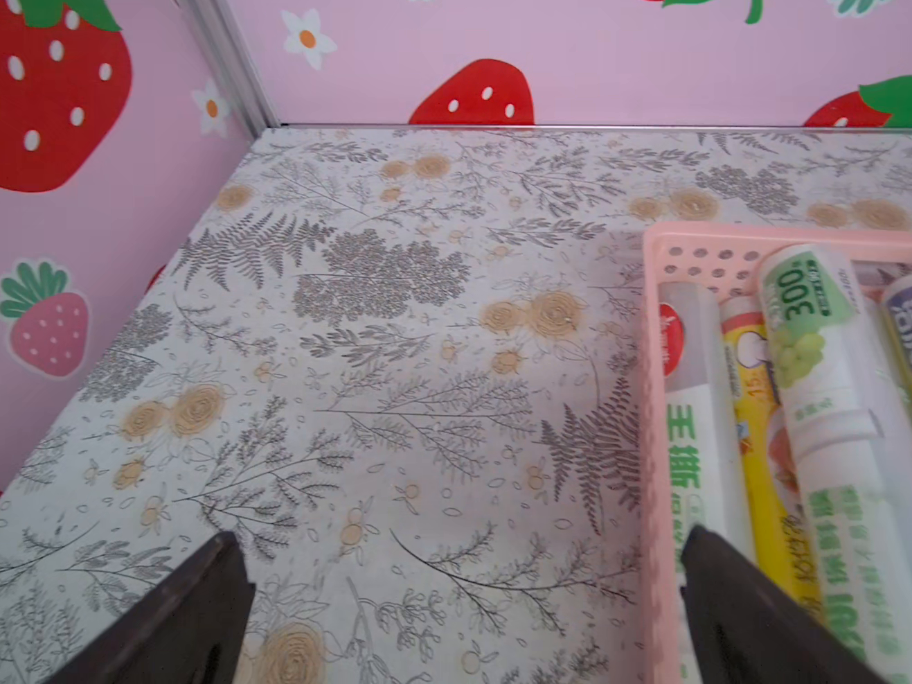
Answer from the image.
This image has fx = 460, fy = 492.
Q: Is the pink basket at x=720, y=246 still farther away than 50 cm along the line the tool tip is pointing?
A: no
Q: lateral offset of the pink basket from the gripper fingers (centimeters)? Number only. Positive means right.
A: 15.6
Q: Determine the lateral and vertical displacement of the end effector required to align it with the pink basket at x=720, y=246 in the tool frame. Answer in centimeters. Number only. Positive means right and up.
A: [15.6, -2.4]
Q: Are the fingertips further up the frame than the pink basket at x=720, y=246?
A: no
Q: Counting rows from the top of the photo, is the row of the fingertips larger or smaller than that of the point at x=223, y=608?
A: smaller
